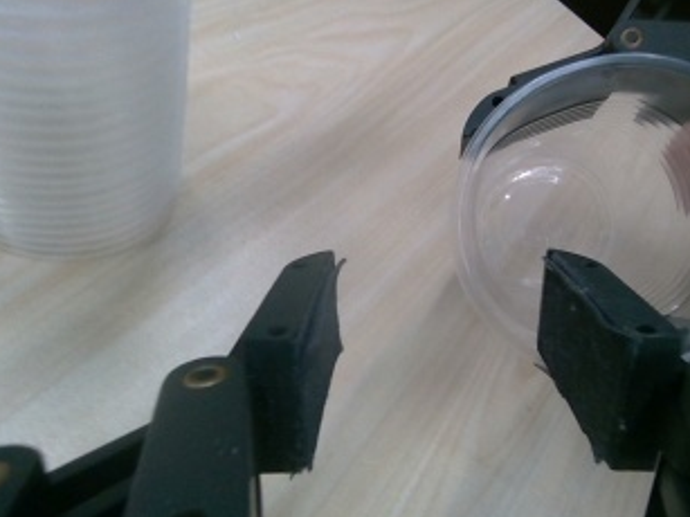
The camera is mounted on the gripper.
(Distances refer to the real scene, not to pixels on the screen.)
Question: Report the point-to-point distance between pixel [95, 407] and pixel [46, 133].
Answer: around 7.8 cm

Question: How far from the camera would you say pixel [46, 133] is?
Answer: around 12.4 cm

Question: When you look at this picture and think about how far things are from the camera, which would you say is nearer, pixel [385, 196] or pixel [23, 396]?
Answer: pixel [23, 396]

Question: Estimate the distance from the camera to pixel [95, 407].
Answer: around 15.0 cm

